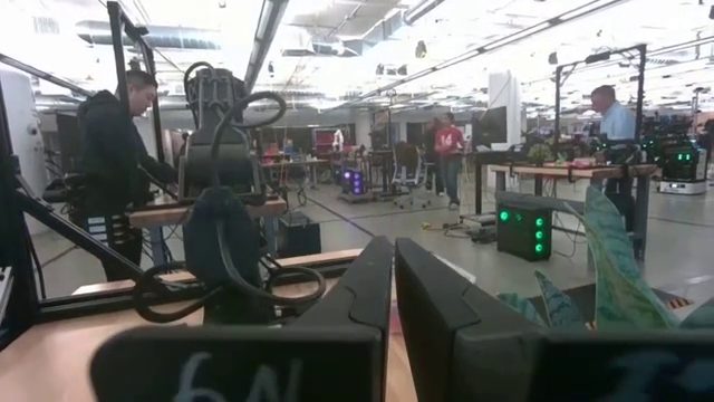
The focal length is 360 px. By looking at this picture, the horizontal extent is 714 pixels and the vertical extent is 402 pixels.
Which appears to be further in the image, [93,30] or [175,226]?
[93,30]

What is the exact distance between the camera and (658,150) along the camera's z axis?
12.198ft

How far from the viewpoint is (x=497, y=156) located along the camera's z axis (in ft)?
11.367

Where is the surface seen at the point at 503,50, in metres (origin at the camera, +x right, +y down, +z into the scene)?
(1.881, -1.871, 4.582)

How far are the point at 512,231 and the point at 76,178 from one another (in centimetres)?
307.1

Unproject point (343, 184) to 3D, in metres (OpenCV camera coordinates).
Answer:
(-0.185, -0.193, 5.279)

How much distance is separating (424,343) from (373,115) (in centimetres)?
530.3

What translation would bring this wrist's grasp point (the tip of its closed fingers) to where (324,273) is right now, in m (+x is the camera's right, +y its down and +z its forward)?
(-0.081, 0.147, 0.696)

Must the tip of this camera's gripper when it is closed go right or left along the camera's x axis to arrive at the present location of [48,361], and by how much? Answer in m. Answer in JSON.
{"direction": "left", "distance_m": 0.467}

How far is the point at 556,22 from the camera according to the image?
14.083 ft

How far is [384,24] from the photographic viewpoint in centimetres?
490.1

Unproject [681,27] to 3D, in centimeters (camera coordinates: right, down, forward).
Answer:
(354.9, -185.9, 392.2)

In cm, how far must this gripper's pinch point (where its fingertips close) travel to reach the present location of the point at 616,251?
16.4

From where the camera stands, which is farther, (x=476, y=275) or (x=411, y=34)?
(x=411, y=34)

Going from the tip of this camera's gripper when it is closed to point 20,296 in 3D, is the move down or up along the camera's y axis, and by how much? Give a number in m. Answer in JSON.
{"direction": "down", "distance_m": 0.162}

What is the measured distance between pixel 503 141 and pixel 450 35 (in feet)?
6.725

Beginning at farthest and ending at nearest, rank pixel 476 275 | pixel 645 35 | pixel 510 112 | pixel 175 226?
pixel 645 35, pixel 510 112, pixel 476 275, pixel 175 226

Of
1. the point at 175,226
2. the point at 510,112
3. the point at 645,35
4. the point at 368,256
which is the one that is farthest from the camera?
the point at 645,35

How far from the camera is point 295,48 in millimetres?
4973

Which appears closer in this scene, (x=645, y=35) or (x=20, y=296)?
(x=20, y=296)

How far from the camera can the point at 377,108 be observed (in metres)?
5.233

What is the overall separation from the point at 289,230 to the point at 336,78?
3141mm

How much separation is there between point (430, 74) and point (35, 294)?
16.226ft

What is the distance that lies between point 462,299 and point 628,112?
406.6 cm

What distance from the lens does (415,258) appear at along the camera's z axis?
0.293ft

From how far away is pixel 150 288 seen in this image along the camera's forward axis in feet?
2.383

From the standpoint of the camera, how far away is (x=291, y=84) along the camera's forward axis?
5130 millimetres
